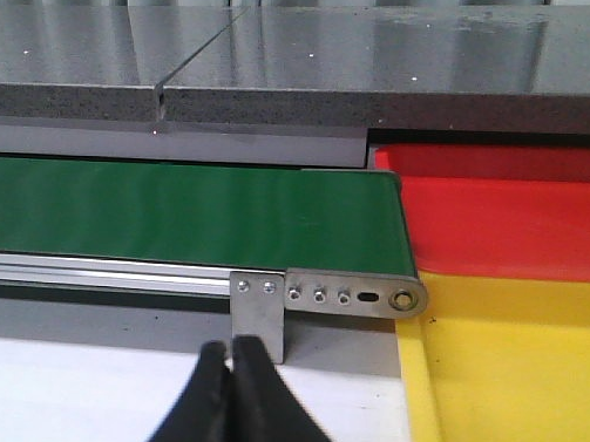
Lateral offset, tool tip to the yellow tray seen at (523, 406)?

Right 164 millimeters.

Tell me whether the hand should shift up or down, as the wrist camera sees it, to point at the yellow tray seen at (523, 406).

Down.

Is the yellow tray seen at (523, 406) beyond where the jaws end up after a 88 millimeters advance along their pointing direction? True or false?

True.

